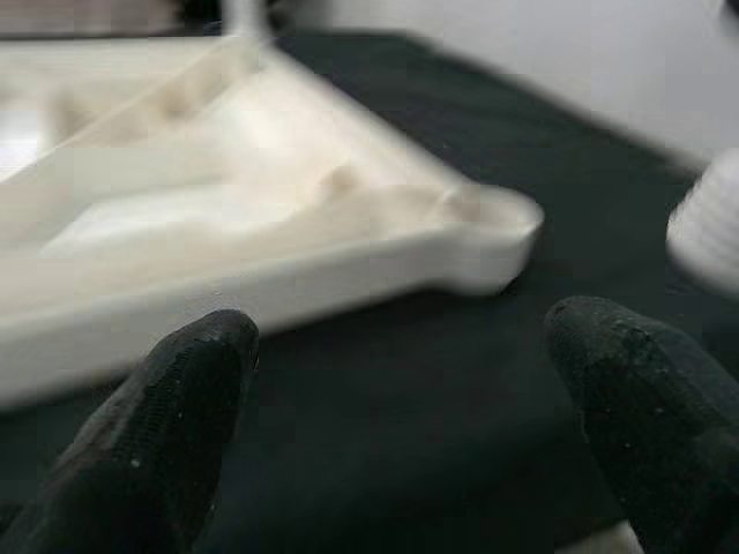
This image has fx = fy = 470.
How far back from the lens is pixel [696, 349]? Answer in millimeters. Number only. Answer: 70
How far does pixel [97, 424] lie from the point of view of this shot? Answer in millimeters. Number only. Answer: 62
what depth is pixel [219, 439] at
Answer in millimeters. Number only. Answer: 76
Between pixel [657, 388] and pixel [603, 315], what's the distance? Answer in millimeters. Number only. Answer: 20
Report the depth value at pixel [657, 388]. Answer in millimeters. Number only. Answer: 66
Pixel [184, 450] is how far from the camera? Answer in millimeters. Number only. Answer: 66
